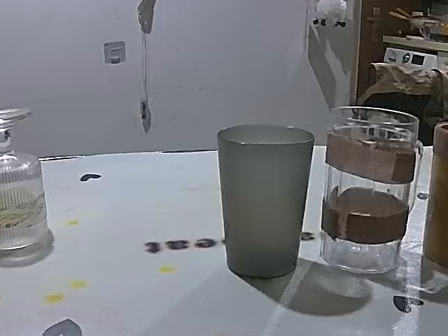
The grey cup at pixel (264,202) less wide than 11 cm? Yes
wondering how long the grey cup at pixel (264,202) is
Report lengths in centimeters. Tell me briefly. About 12.7 cm.
